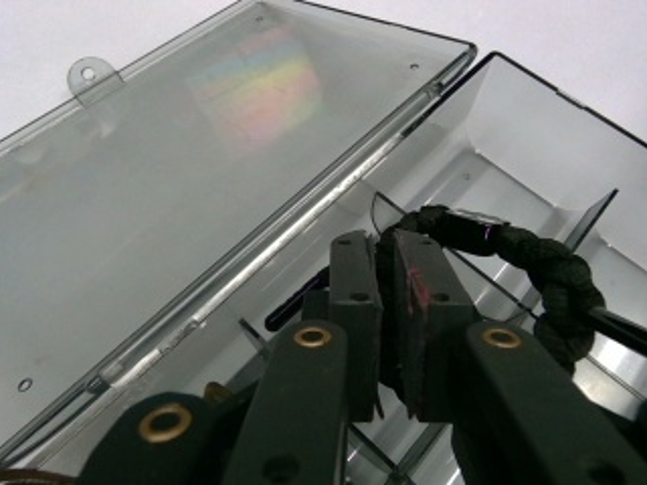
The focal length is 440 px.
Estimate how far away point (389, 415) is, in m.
0.13
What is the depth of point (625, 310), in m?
0.16
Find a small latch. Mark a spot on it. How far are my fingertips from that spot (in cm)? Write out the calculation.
Where the fingertips would meet: pixel (375, 272), depth ≈ 11.4 cm
Small latch: pixel (96, 79), depth ≈ 18.9 cm
Ahead = object depth - fingertip depth = 18.9 - 11.4 = 7.5 cm
Right of the fingertips ≈ -11.5 cm
Down from the fingertips ≈ -7.8 cm
Straight-line distance = √(ahead² + right² + down²) = √(7.5² + (-11.5)² + (-7.8)²) = 15.8 cm
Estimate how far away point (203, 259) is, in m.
0.15
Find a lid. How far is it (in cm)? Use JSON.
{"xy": [91, 233], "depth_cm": 15.7}
